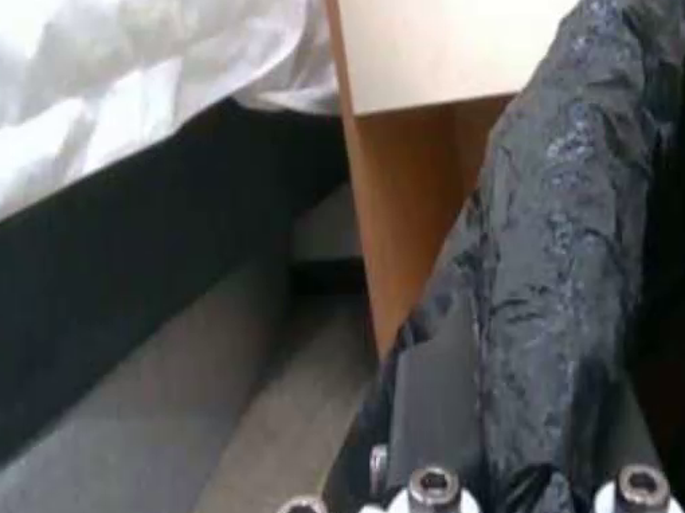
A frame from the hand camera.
Calculate the distance from the point at (x=253, y=470) to the point at (x=44, y=164). I need it in centimeters. Roughly is fine.
40
How far does the camera sit from the point at (x=257, y=71) (centimeters)? Roughly is fine.
57
Which one's nearer, the point at (x=6, y=454) or the point at (x=253, y=470)?
point at (x=6, y=454)
Tell me the distance from the camera to the point at (x=44, y=164). I need it in centimeters. Roughly is fine.
42
camera to the point at (x=584, y=161) distance pls
I need it in centimeters. Roughly is fine.
11
Depth estimate for the point at (x=313, y=318), please. I need it in centimeters. Roughly is fine.
103
